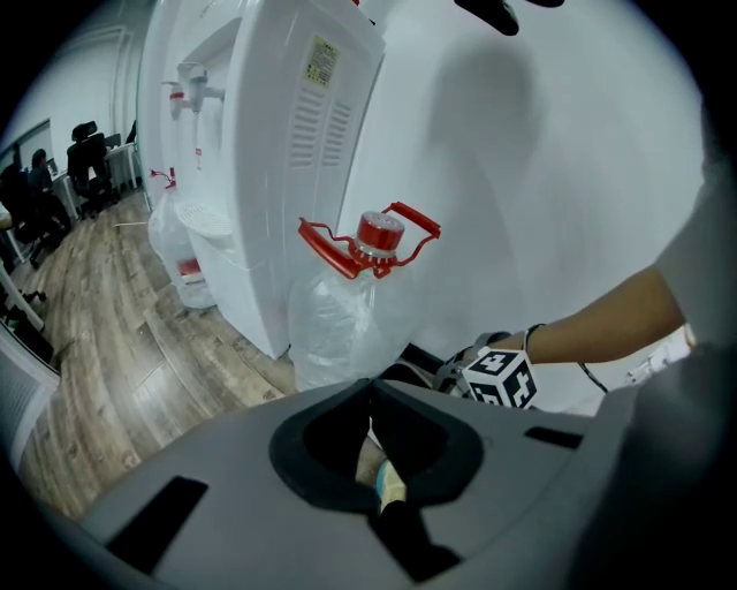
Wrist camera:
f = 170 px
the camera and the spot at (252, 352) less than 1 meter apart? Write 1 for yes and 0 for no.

1

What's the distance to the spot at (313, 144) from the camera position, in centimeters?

Around 22.8 centimeters

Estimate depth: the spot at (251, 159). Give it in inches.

Around 6.3 inches

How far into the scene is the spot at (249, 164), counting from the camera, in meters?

Around 0.162 meters

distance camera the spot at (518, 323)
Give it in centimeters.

Around 38.8 centimeters

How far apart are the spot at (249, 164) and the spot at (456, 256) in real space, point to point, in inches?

Around 16.7 inches

